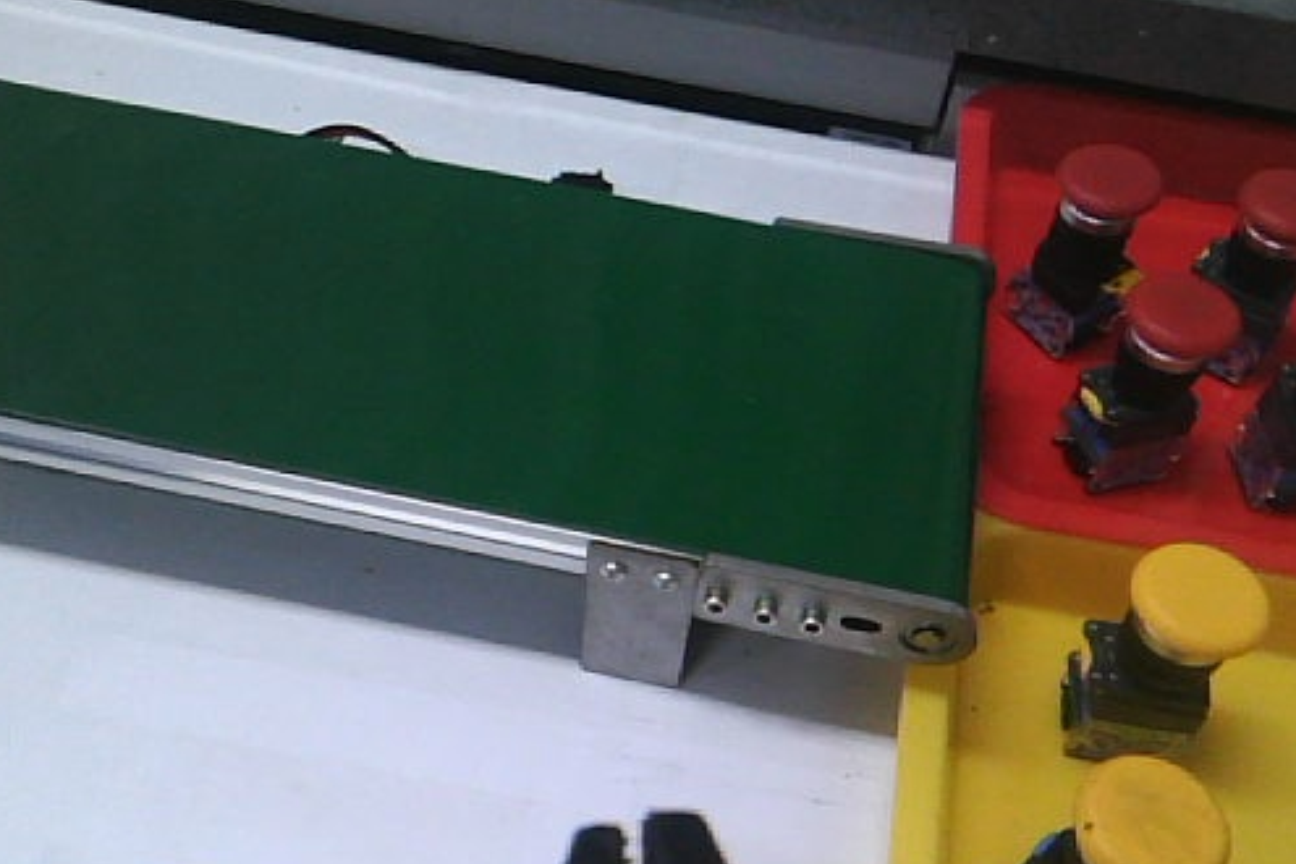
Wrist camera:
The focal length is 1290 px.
(1) How far does the camera sit from the small metal bracket at pixel x=640, y=587? Report lengths in millimeters. No need to be exact.
Solution: It's 384 mm away.
(2) Please work out how wide the red button at pixel x=1111, y=181 is. Report lengths in millimeters. No need to be exact.
Solution: About 35 mm.
(3) What's nearer the camera in this picture, the red button at pixel x=1111, y=181 or the yellow button at pixel x=1150, y=828?
Solution: It's the yellow button.
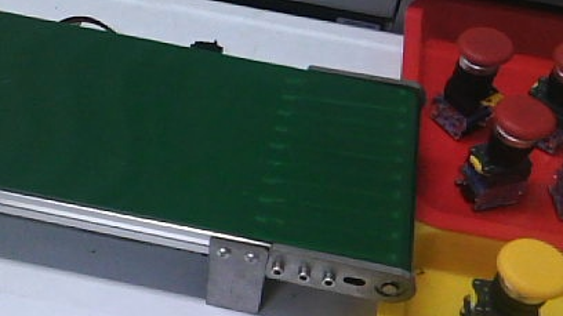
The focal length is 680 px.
(4) How far does the camera sit from the red button at pixel x=485, y=47? Report lengths in millimeters. No need to be exact.
Solution: It's 468 mm away.
